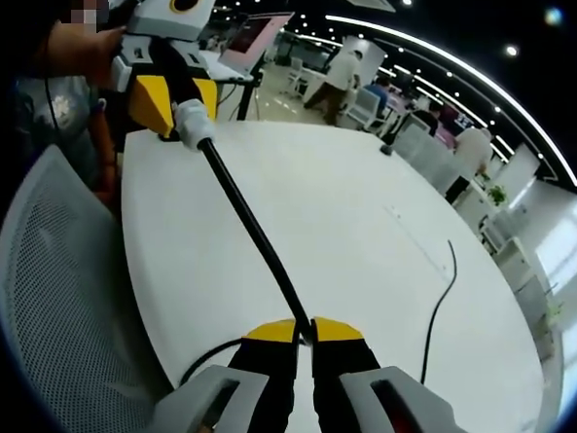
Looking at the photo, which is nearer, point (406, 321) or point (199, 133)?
point (199, 133)

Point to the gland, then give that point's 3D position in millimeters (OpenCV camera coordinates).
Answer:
[192,122], at (-52, -50, 93)

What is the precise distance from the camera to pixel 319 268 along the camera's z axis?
1.040 ft

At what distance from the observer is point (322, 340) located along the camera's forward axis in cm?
7.7

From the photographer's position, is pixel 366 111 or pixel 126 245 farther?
pixel 366 111

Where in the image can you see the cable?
(254, 229)

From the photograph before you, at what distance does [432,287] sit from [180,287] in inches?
19.41

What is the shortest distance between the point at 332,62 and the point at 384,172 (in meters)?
3.092

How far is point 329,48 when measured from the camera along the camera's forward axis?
4.207 meters

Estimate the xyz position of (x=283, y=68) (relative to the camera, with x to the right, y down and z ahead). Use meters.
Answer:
(-0.167, -3.849, 4.359)

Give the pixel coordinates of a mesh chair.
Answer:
(64, 298)

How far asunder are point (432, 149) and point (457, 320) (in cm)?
97.6

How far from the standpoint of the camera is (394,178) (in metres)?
0.707

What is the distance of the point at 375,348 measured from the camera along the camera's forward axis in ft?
0.786

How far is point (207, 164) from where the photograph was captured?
401mm

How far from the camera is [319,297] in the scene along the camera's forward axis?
28.0cm

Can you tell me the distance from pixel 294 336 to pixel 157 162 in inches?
16.67

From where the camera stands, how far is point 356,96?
244.8cm

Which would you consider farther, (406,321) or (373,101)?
(373,101)

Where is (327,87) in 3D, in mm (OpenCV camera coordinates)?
(645, -2226, 2990)
